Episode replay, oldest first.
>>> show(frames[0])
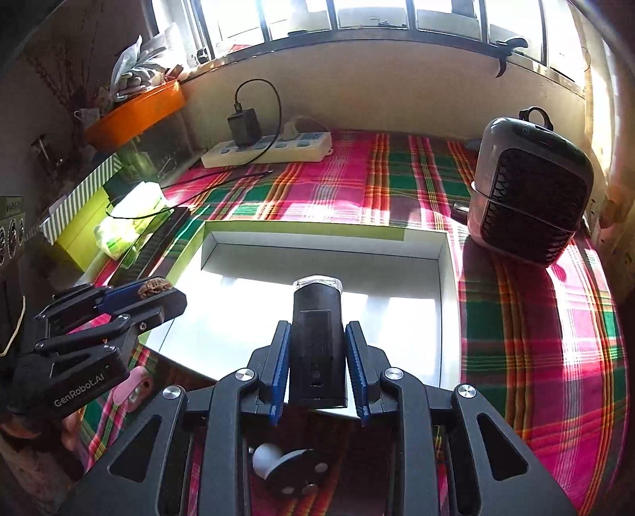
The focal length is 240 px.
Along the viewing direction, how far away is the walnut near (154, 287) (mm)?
Approx. 140 mm
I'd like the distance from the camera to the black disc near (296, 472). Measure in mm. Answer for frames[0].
Approx. 102 mm
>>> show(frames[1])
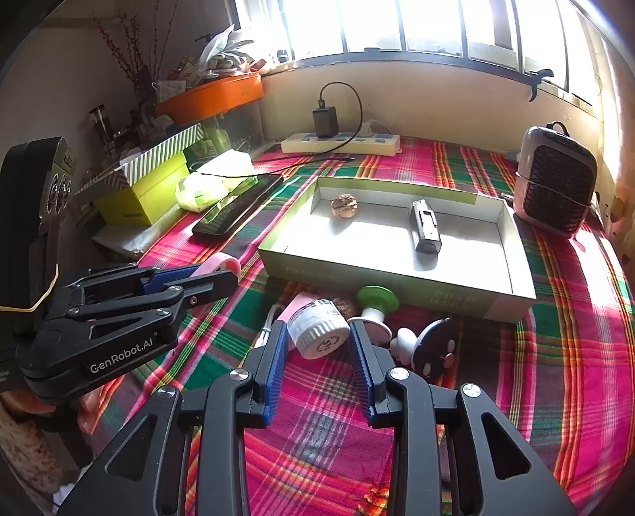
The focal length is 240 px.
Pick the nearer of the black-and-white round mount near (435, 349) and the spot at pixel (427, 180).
The black-and-white round mount near (435, 349)
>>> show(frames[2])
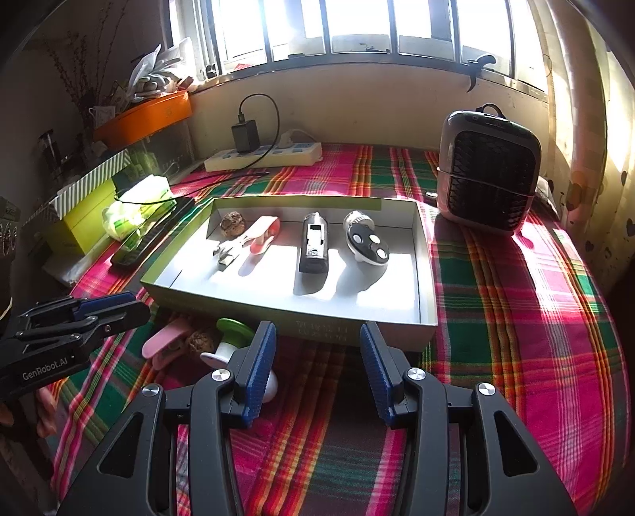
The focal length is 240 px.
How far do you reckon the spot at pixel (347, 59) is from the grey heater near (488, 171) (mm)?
Approx. 396 mm
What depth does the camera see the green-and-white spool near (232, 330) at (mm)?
Approx. 153 mm
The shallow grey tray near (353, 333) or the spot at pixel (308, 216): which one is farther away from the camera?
The spot at pixel (308, 216)
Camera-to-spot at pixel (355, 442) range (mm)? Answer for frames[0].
Approx. 128 mm
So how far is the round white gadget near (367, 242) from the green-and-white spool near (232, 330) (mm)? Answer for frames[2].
Approx. 132 mm
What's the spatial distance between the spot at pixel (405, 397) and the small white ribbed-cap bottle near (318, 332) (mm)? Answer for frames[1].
Approx. 50 mm
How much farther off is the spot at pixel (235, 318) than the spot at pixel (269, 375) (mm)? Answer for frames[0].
Approx. 123 mm
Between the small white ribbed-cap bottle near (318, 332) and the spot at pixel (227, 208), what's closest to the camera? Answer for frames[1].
The small white ribbed-cap bottle near (318, 332)
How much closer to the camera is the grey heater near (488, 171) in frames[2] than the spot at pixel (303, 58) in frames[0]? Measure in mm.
153 mm
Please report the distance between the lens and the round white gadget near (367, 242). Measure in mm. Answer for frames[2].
Approx. 210 mm
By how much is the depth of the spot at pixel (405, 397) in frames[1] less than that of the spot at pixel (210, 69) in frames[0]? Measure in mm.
316 mm
